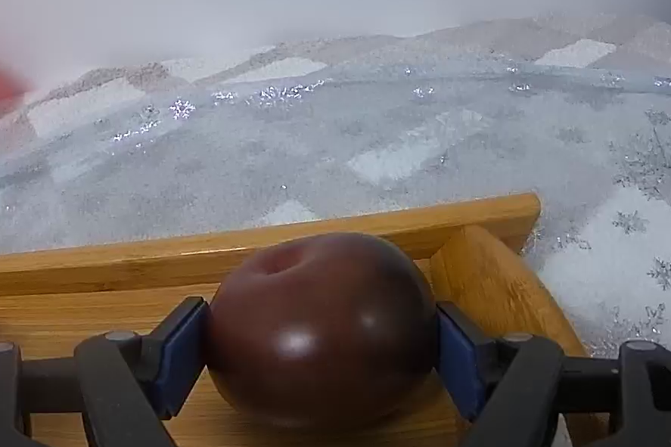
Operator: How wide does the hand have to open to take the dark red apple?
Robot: Roughly 0.052 m
